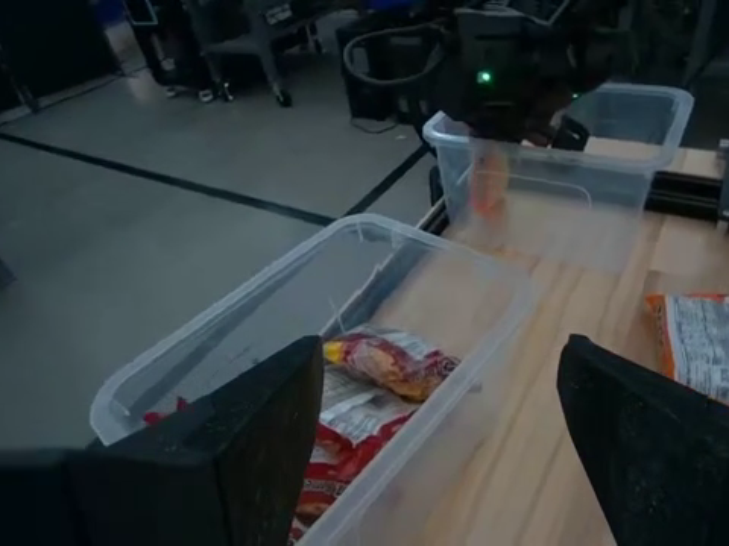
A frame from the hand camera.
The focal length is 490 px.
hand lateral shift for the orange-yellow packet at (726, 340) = 10.2in to the right
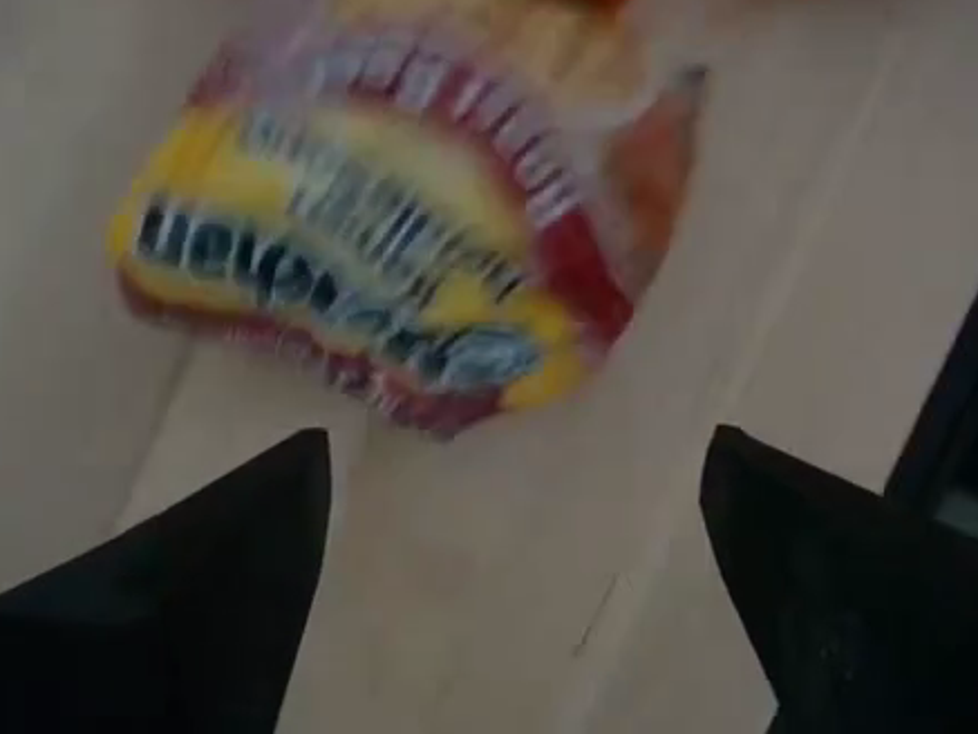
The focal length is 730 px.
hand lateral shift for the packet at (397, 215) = 0.9in to the left
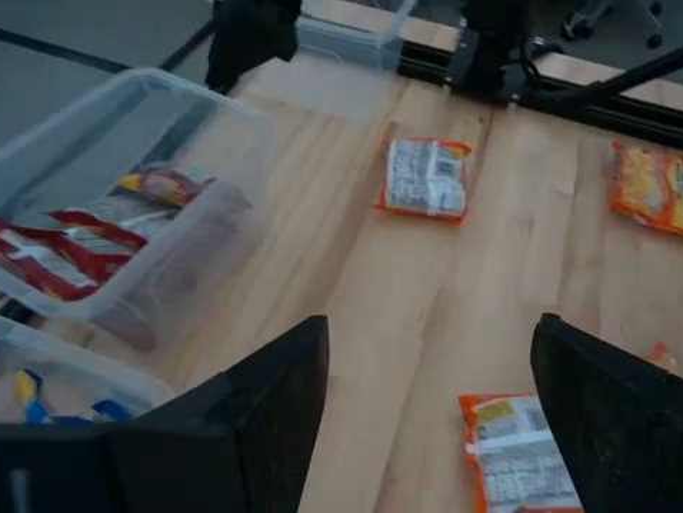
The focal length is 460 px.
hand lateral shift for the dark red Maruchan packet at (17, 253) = 11.9in to the left
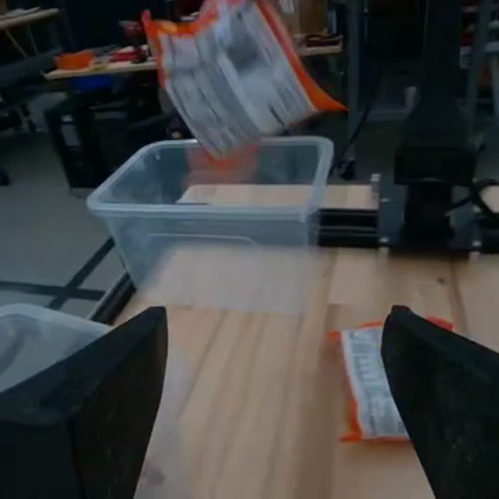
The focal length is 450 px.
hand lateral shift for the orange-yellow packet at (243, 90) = 0.4in to the left
